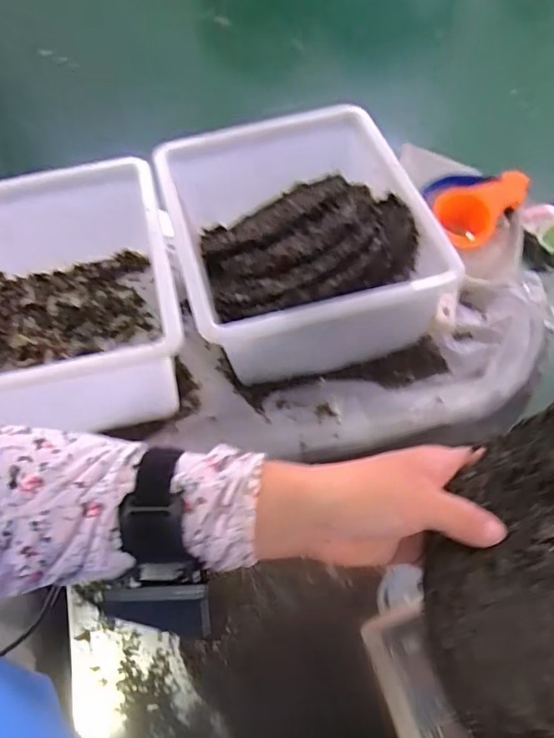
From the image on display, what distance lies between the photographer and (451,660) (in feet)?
0.785

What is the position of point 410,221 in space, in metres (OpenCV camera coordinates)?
(0.158, -0.149, 0.686)

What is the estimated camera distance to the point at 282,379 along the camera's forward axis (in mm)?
656

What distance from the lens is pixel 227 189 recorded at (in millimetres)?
861

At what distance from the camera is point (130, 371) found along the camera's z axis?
1.766ft

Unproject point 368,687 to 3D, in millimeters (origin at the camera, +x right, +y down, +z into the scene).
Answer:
(108, 371, 532)

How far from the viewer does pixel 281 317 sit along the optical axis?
0.582 meters

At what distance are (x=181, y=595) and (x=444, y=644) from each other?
148 mm

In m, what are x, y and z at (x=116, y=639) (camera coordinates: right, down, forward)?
(-0.209, 0.349, 0.621)

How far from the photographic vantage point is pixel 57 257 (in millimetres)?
848

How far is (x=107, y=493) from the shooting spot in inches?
11.01

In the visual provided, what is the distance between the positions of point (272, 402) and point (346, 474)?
1.170 feet

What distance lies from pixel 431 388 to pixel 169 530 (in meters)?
0.443

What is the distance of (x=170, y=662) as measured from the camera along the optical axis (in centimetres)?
59.4

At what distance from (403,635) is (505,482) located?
0.630ft

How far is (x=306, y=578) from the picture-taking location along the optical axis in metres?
0.615
